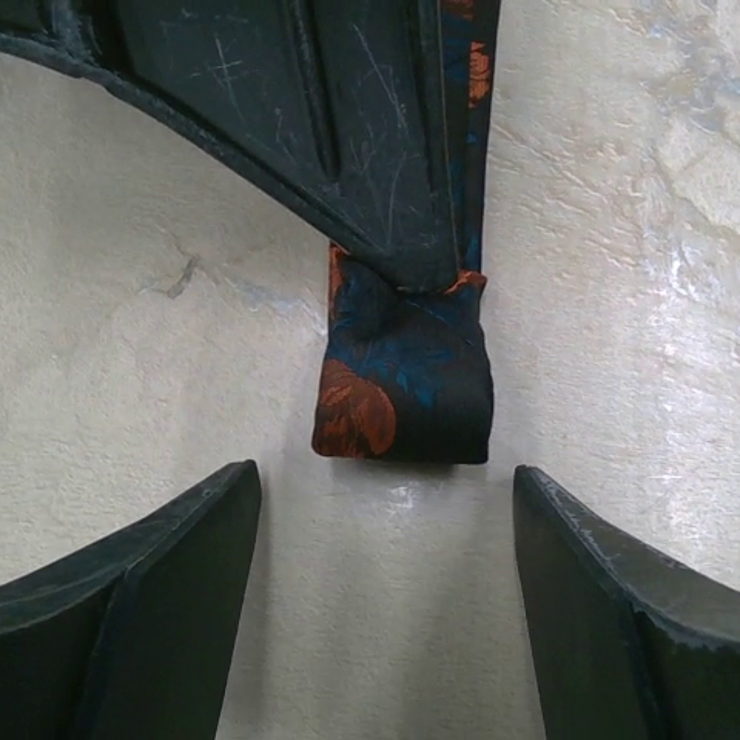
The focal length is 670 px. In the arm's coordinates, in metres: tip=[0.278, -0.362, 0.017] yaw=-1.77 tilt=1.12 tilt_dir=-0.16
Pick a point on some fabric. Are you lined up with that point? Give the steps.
Fabric: at (406, 389)
Going straight down, the gripper lands at: (387, 486)
Offset right in the image ≈ 0.006 m
Offset up in the image ≈ 0.016 m
Image right, in the arm's axes = (cos(yaw), sin(yaw)) = (cos(-1.77), sin(-1.77)) = (-0.198, -0.980)
Image up, in the arm's axes = (-sin(yaw), cos(yaw)) = (0.980, -0.198)
Move = offset right × image right + offset up × image up = 0.006 × (-0.198, -0.980) + 0.016 × (0.980, -0.198) = (0.014, -0.009) m
Goal = tip + move = (0.278, -0.362) + (0.014, -0.009) = (0.292, -0.371) m
Distance to move = √(0.014² + (-0.009)²) = 0.017 m
Lined up (within 0.02 m)? 0.017 < 0.02, so yes
